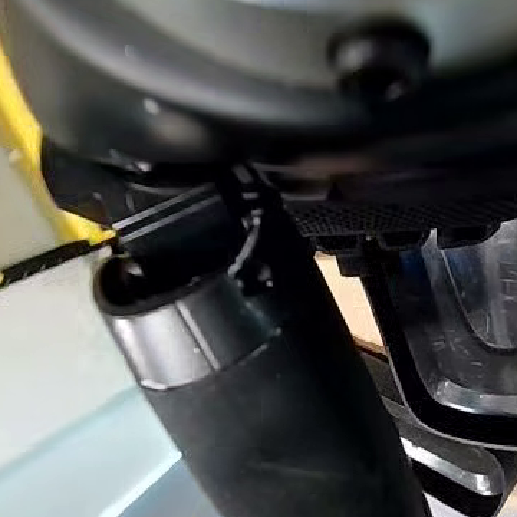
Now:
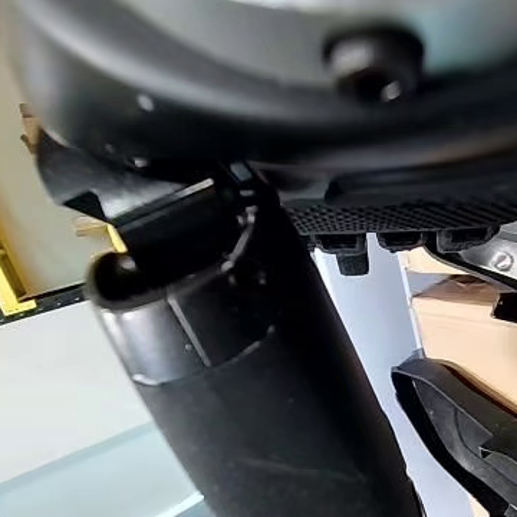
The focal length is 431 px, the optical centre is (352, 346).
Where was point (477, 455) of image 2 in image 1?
hidden
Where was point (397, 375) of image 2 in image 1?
hidden
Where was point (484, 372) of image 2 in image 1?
hidden
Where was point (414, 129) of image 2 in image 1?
on the gripper
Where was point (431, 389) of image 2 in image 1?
hidden
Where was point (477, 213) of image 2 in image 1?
on the gripper
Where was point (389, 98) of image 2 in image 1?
on the gripper
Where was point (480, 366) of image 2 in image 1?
hidden
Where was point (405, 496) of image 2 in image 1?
on the gripper
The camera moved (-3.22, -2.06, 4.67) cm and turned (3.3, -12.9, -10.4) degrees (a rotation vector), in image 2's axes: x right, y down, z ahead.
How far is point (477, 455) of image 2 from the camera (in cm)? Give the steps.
Same point in image 1: hidden, so can't triangulate
Estimated depth ≈ 39.6 cm
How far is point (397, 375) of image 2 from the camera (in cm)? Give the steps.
Same point in image 1: hidden, so can't triangulate
Estimated depth ≈ 44.8 cm
